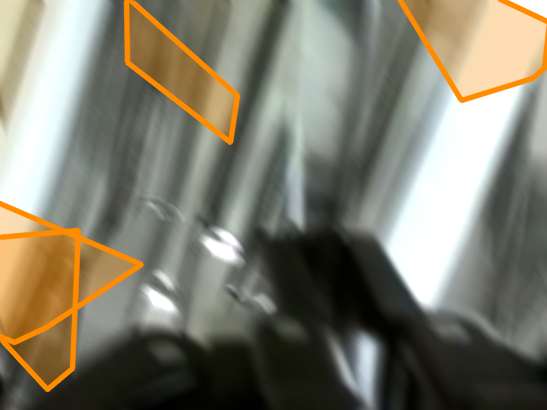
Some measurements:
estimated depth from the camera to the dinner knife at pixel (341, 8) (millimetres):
167
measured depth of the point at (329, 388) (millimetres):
106
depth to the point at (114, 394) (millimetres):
108
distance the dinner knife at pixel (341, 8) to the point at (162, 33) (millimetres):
96
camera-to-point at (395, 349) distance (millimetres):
133
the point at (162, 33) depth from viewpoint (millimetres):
251
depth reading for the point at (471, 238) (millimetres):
276
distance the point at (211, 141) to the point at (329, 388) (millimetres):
159
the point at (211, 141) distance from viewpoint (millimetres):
258
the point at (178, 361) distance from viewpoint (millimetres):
116
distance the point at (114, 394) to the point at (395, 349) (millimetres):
46
